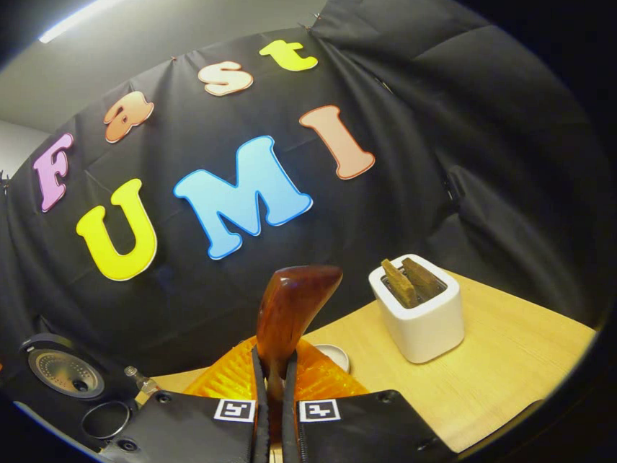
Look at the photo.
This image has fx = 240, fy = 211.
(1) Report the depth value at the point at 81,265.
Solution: The depth is 501mm.
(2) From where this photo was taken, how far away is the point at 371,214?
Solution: The camera is 718mm from the point at 371,214.
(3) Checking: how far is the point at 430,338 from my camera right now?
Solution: 294mm or so.
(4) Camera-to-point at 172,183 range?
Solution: Looks like 594mm.
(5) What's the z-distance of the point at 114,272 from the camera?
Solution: It's roughly 540mm from the lens.
